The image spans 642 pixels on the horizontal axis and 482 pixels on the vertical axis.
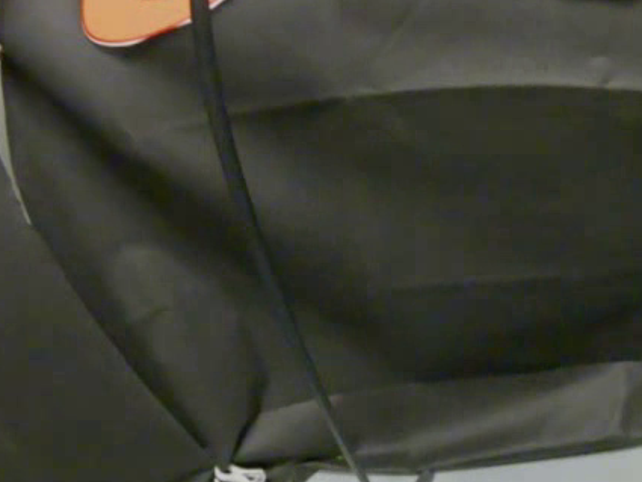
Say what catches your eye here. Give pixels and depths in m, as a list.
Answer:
- thin black stand pole (257,242): 0.488 m

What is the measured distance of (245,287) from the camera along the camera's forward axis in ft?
2.588

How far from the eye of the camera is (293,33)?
54.5 centimetres

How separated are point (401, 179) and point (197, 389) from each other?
23.40 inches

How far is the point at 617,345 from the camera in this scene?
650mm

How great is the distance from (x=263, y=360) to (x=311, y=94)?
21.46 inches

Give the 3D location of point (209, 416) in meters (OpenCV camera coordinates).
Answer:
(-0.248, 0.375, 0.917)

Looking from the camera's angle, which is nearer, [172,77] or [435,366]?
[172,77]

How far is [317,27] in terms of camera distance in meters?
0.537

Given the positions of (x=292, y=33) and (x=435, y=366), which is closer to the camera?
(x=292, y=33)

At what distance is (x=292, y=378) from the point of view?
89.5 cm

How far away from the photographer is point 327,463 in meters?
1.001

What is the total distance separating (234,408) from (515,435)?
0.578m

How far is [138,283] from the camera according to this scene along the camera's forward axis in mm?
789

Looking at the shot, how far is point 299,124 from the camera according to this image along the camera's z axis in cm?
60.3

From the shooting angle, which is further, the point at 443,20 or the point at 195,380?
the point at 195,380

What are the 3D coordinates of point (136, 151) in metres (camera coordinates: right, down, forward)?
(-0.276, -0.159, 0.662)

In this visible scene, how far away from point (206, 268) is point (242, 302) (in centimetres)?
9.4
